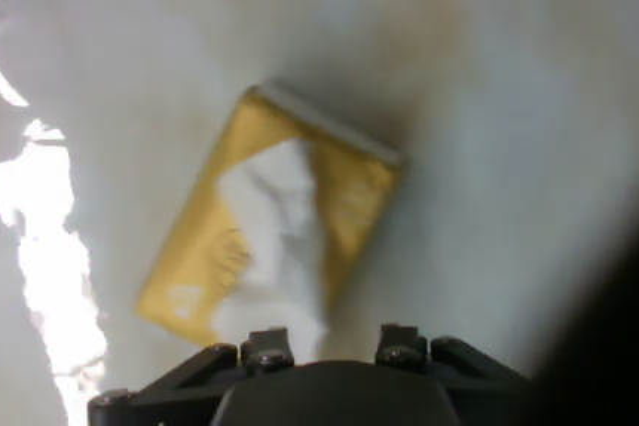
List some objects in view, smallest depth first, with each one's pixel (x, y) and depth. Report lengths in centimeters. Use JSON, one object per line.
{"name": "white cloth", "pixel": [271, 195], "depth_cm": 31.4}
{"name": "yellow tissue pack", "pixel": [204, 257], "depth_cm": 33.8}

